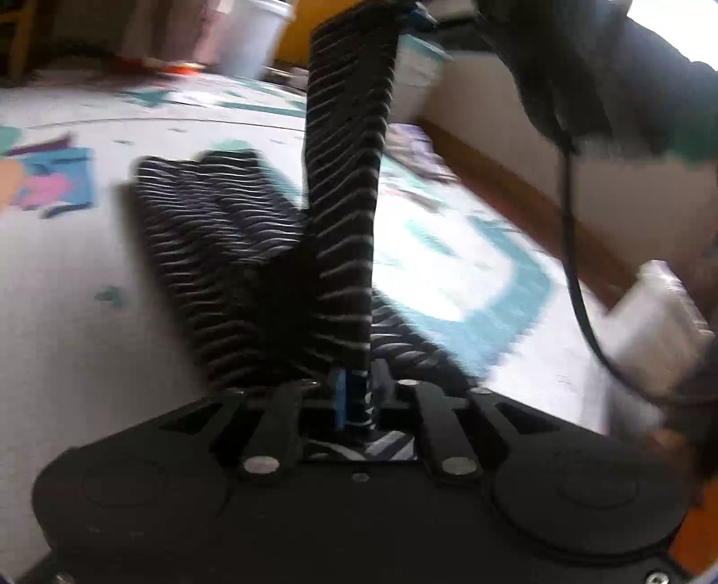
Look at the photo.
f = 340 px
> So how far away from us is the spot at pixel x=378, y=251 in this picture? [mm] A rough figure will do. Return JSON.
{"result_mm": 386}
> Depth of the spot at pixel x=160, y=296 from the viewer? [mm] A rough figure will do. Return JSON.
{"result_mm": 204}
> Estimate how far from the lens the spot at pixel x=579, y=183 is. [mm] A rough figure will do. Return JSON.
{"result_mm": 1211}
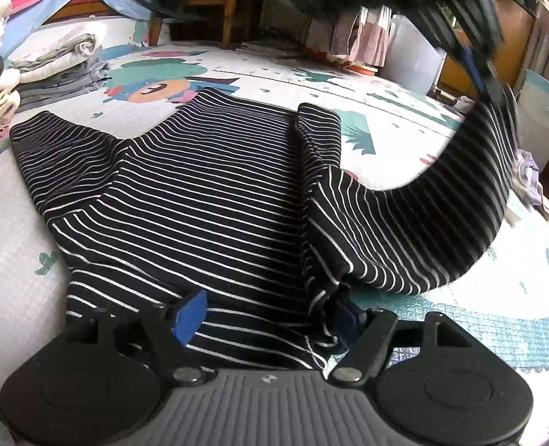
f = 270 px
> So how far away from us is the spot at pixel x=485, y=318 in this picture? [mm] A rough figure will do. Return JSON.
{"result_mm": 189}
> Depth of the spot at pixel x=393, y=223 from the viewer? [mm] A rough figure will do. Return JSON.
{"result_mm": 215}
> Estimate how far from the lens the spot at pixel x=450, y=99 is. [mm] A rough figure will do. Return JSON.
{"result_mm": 1108}
